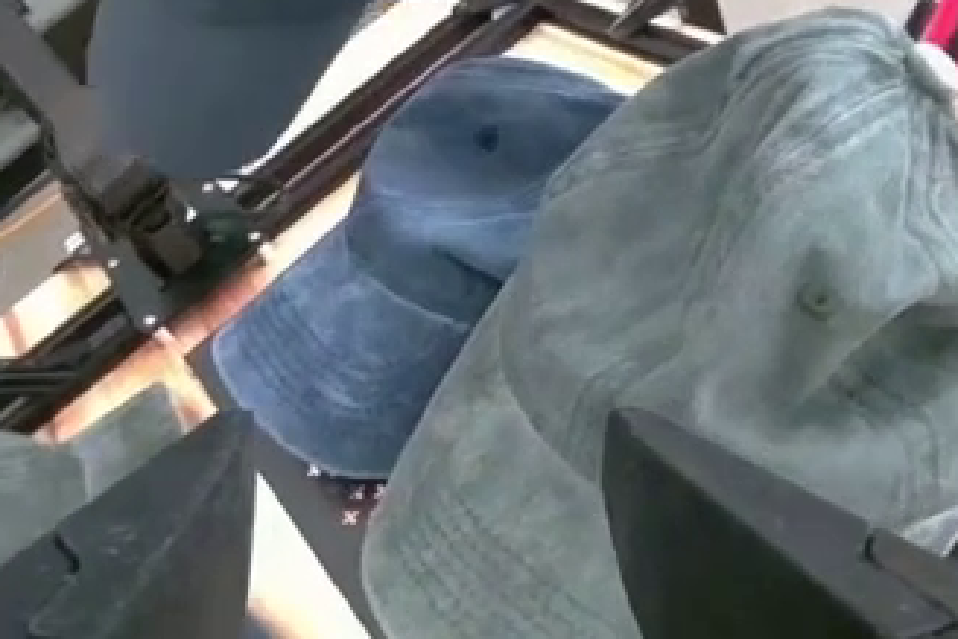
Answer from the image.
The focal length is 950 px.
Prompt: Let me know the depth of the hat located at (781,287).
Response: 0.227 metres

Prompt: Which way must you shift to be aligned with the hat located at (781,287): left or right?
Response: right

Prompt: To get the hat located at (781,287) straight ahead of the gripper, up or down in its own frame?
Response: down

